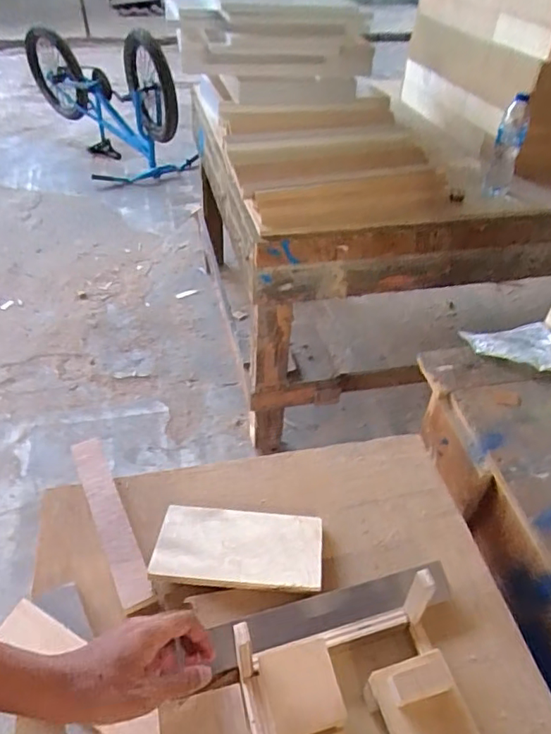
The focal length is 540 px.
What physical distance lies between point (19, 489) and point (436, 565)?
138.0cm

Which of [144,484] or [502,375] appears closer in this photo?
[144,484]

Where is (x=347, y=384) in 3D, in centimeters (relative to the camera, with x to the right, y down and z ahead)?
(21.8, 5.2, 163.3)

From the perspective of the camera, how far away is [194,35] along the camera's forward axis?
149.6 centimetres

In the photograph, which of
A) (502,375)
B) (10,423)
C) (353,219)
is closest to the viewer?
(502,375)

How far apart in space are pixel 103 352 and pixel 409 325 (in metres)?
1.197

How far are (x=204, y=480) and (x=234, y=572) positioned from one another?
149 millimetres

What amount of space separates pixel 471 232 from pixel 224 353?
40.38 inches

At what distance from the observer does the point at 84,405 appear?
184.6cm

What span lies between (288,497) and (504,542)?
289 mm

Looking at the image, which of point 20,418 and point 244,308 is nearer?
point 20,418

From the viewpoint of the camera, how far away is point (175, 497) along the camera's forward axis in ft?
2.327

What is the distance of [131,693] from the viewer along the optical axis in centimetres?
41.2

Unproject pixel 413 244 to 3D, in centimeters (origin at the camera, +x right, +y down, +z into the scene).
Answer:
(32.5, -28.7, 127.0)

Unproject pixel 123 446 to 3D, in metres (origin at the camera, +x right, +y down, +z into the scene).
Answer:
(-0.491, 0.256, 1.749)

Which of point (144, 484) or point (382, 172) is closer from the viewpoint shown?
point (144, 484)

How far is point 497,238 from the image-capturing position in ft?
4.276

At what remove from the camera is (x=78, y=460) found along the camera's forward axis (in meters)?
0.733

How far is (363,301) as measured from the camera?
2.201 meters

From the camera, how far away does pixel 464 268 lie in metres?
1.362

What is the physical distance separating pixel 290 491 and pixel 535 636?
358mm

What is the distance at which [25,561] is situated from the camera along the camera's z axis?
146.1 cm

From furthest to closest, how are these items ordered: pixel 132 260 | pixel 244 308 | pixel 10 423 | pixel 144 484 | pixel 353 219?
pixel 132 260, pixel 244 308, pixel 10 423, pixel 353 219, pixel 144 484
